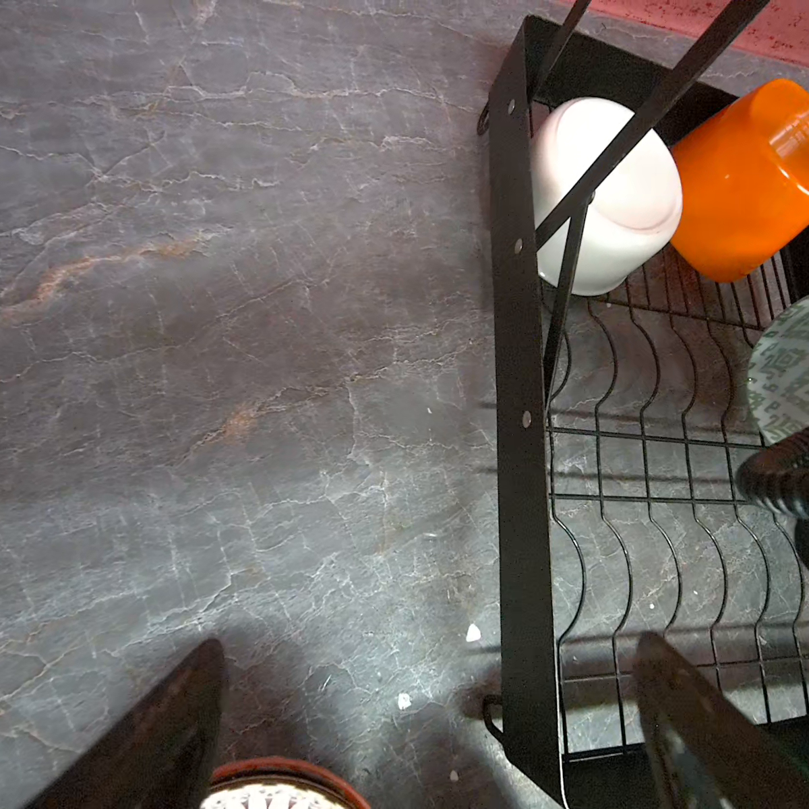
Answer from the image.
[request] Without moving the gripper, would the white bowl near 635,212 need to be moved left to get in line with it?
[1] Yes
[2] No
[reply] 1
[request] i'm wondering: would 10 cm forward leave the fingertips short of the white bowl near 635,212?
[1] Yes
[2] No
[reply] 1
